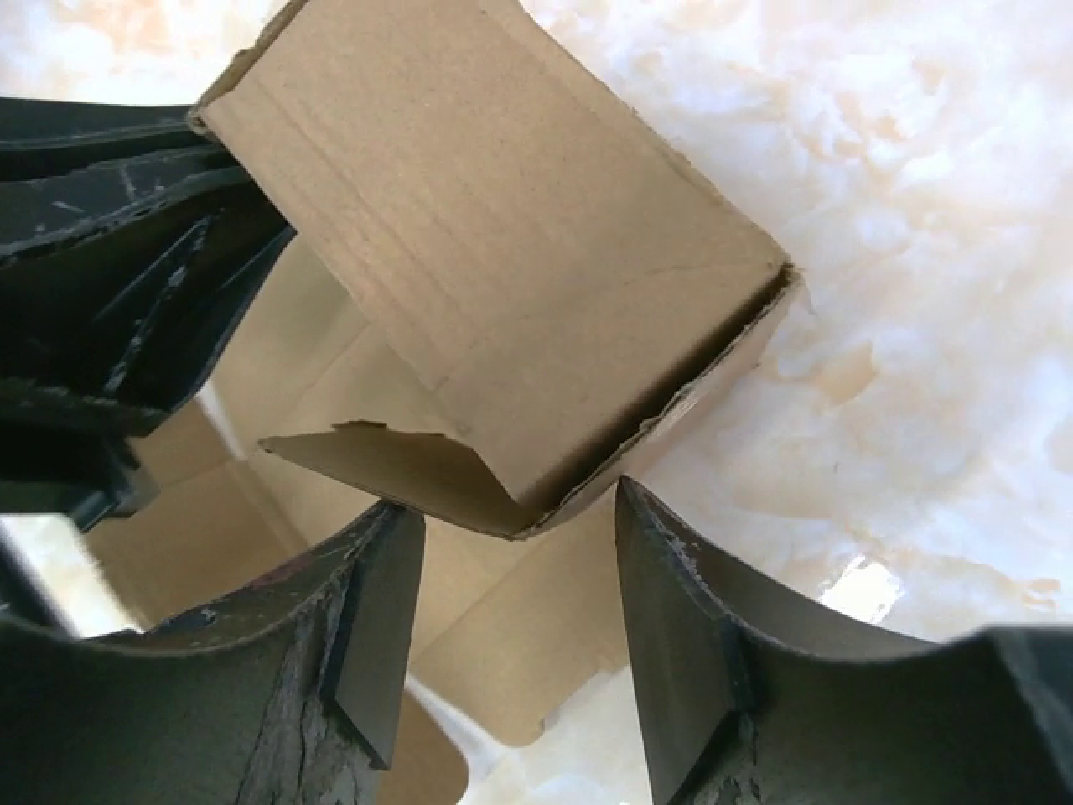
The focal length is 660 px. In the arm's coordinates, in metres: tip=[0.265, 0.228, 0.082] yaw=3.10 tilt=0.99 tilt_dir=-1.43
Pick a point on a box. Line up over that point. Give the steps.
Box: at (564, 284)
Spot straight below the gripper: (519, 497)
Gap right in the image ~ 0.018 m
Gap up in the image ~ 0.038 m
Image right, in the arm's axes = (cos(yaw), sin(yaw)) = (cos(3.10), sin(3.10)) = (-0.999, 0.042)
Image up, in the arm's axes = (-sin(yaw), cos(yaw)) = (-0.042, -0.999)
Move = gap right * image right + gap up * image up = 0.018 * (-0.999, 0.042) + 0.038 * (-0.042, -0.999) = (-0.020, -0.037) m
New position = tip + move = (0.265, 0.228) + (-0.020, -0.037) = (0.245, 0.191) m
Distance to move = sqrt((-0.020)**2 + (-0.037)**2) = 0.042 m
Lined up already (within 0.02 m)? 0.042 >= 0.02, so no
